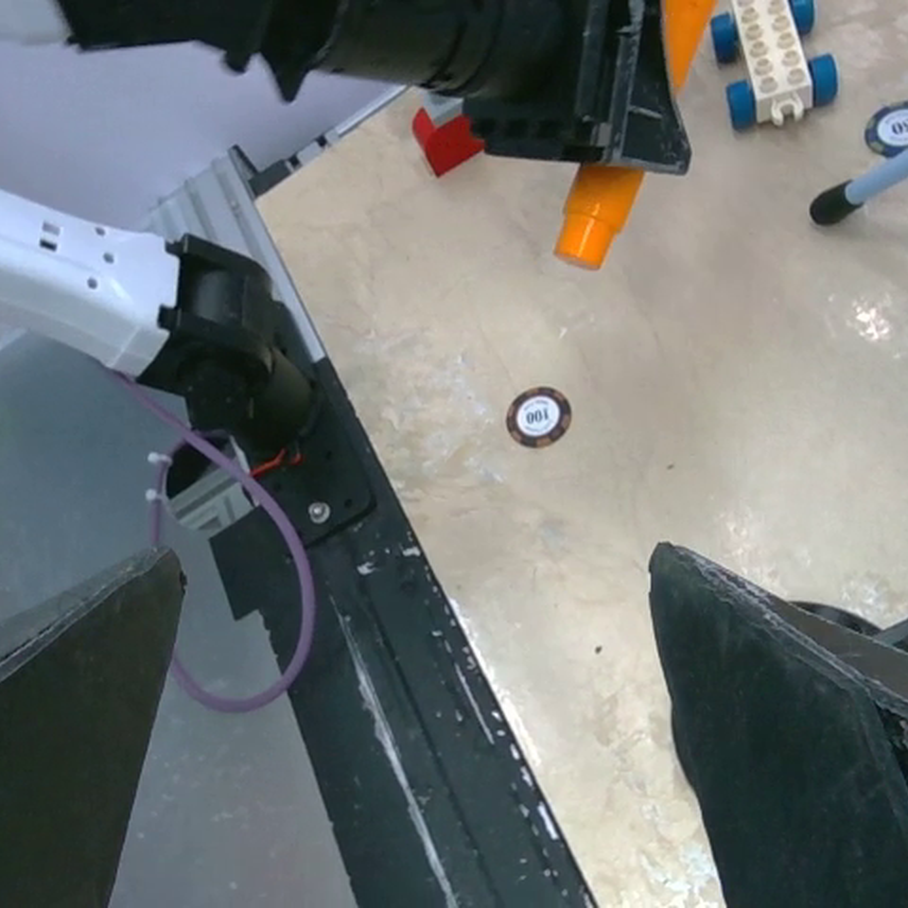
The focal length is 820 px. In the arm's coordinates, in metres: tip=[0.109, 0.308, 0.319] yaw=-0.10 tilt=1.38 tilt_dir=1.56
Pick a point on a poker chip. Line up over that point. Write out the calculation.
Poker chip: pixel (538, 415)
Spot straight below the gripper: (667, 827)
Offset right in the picture ≈ -0.038 m
Offset up in the picture ≈ 0.231 m
Picture right, in the arm's axes = (cos(yaw), sin(yaw)) = (cos(-0.10), sin(-0.10)) = (0.995, -0.100)
Picture up, in the arm's axes = (-sin(yaw), cos(yaw)) = (0.100, 0.995)
Move = offset right × picture right + offset up × picture up = -0.038 × (0.995, -0.100) + 0.231 × (0.100, 0.995) = (-0.015, 0.234) m
New position = tip + move = (0.109, 0.308) + (-0.015, 0.234) = (0.094, 0.542) m
Length of the move = √((-0.015)² + 0.234²) = 0.234 m
Already lined up (within 0.02 m)? 0.234 ≥ 0.02, so no
